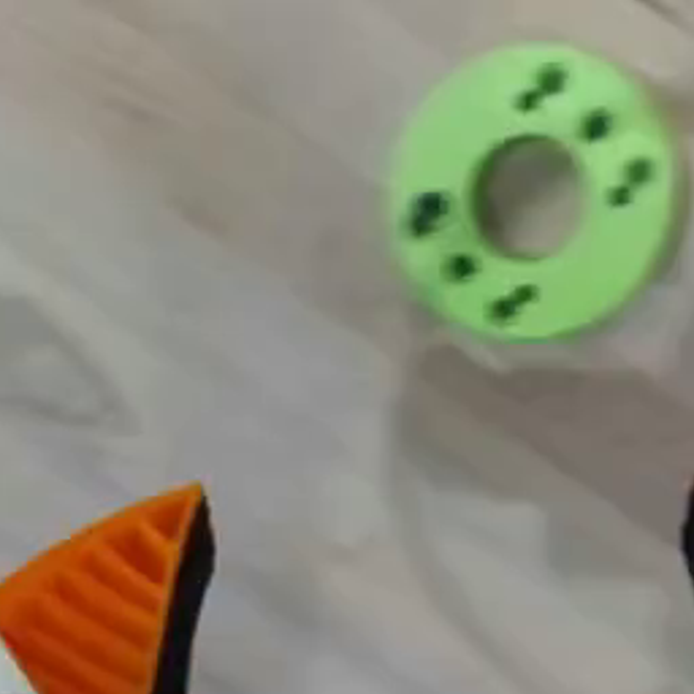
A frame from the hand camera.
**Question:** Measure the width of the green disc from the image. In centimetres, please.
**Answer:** 9

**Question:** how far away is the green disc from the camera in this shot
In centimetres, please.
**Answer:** 30

